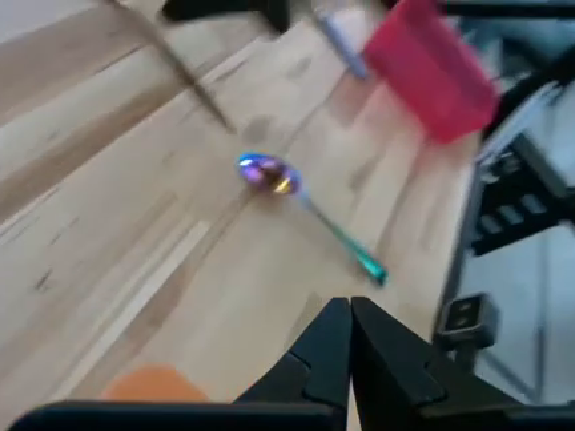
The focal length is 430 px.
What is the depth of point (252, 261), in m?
0.326
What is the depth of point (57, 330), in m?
0.231
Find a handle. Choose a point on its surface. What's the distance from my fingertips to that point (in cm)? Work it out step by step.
Where the fingertips would meet: at (354, 318), depth ≈ 11.0 cm
Handle: at (372, 266), depth ≈ 40.0 cm
Forward = object depth − fingertip depth = 40.0 − 11.0 = 29.0 cm
Right of the fingertips ≈ 4.3 cm
Down from the fingertips ≈ 0.3 cm
Straight-line distance = √(forward² + right² + down²) = √(29.0² + 4.3² + 0.3²) = 29.3 cm
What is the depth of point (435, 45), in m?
0.600
